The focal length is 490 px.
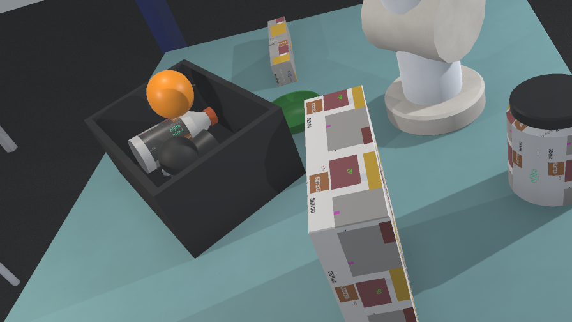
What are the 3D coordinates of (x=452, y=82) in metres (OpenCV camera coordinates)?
(0.231, -0.108, 0.678)

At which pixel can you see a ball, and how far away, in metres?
(177, 154), 0.667 metres

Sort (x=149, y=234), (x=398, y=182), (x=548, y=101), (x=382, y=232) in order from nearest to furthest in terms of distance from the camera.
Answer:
(x=382, y=232)
(x=548, y=101)
(x=398, y=182)
(x=149, y=234)

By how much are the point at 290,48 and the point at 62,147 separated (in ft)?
6.912

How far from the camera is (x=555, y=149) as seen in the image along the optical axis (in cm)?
49.0

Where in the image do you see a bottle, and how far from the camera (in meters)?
(165, 130), 0.785 meters

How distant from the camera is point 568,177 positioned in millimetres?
511

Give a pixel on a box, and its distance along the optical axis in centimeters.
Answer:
[281,52], 93.6 centimeters

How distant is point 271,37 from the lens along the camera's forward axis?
0.999 meters

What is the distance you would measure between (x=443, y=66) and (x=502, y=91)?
0.429 ft

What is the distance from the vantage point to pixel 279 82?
931mm

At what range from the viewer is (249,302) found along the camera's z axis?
577mm

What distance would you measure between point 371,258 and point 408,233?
0.244 metres

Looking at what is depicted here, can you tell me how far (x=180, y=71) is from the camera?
0.860 metres

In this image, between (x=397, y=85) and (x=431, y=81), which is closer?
(x=431, y=81)

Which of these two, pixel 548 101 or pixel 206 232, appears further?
pixel 206 232

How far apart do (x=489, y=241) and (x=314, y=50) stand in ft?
1.923

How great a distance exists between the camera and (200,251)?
0.659m

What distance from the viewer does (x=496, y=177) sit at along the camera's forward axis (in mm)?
605

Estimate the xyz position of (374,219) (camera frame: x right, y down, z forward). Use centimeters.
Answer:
(5.9, 3.9, 32.8)
